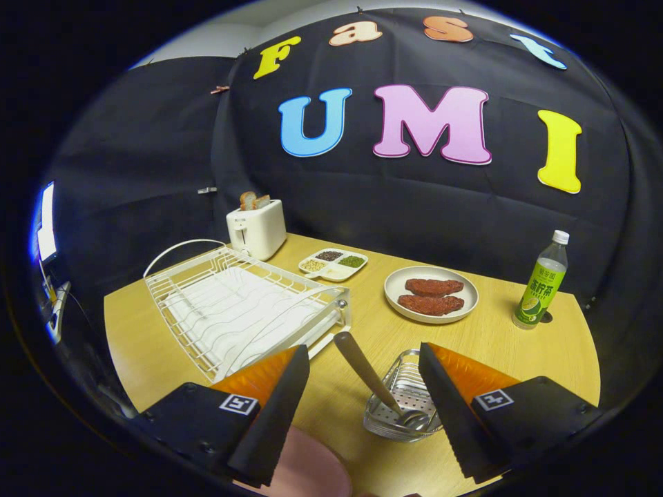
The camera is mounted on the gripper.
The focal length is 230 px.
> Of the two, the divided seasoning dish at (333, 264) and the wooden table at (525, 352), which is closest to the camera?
The wooden table
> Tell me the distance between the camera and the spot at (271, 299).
44.1cm
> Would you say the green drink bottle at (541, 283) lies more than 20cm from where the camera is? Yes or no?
Yes
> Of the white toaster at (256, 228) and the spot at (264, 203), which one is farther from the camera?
The spot at (264, 203)
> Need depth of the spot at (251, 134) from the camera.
84.4cm
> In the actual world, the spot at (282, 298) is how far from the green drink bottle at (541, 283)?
48.5cm
